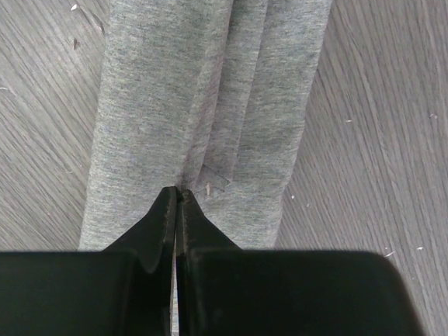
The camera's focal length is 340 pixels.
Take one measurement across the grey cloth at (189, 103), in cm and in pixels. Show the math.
Real size ~ 10.0 cm
Endpoints: (100, 92), (304, 118)
Size in the image = sqrt((304 - 100)**2 + (118 - 92)**2) = 206 px
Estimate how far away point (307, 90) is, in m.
0.16
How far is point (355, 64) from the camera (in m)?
0.16
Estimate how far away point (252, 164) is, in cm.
17.5
